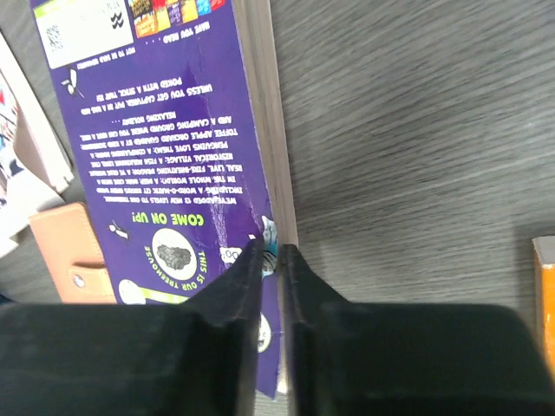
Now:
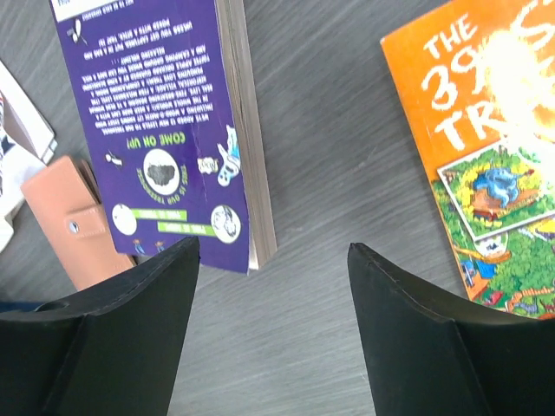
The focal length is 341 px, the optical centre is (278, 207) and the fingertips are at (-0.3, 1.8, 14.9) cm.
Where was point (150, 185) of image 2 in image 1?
[161, 266]
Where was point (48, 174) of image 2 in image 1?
[57, 217]
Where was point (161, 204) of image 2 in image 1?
[174, 289]
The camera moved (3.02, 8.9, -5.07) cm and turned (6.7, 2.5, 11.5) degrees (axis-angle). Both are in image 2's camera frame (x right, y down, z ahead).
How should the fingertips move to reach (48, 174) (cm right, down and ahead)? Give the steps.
Same point in image 1: (57, 217)
Lens distortion: small
Corrected for the turn = (57, 217) rotated by (-6.7, -2.5, -11.5) degrees = (42, 306)
Shift in y = 306 - 174 = 132 px
Pixels from centre = 306 - 207 = 99 px
Depth = (focal length * move down - pixels from centre * move ahead) / shift = (341 * 8.9 - 99 * (-5.07)) / 132 = (3034.9 - (-501.93)) / 132 = 3536.83 / 132 = 26.8 cm
Right of the camera ≈ -18.4 cm
Down from the camera ≈ -2.6 cm
Offset = (right, down, depth) - fingertips = (-18.4, -2.6, 26.8) - (-0.3, 1.8, 14.9) = (-18.1, -4.4, 11.9) cm
Between the fingers? no
